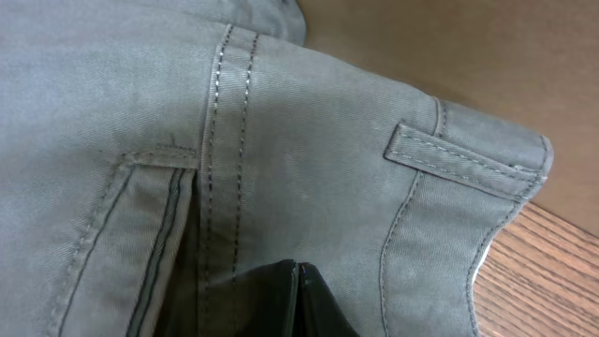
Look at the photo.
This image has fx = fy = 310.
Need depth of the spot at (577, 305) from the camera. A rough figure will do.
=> 18 cm
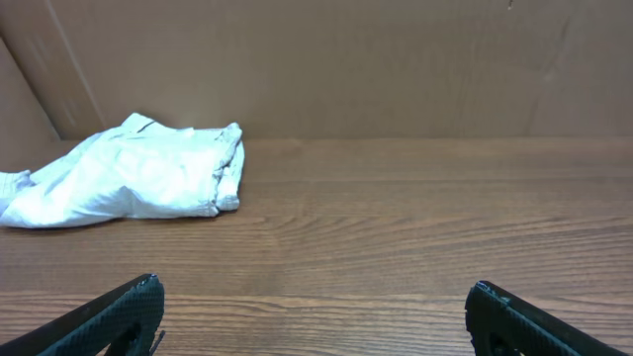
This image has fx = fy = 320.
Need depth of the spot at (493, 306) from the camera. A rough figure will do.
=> 8 cm
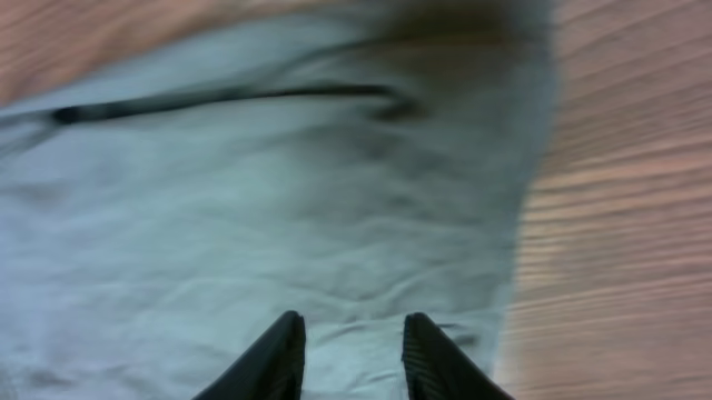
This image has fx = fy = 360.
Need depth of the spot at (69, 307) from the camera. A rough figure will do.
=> 27 cm
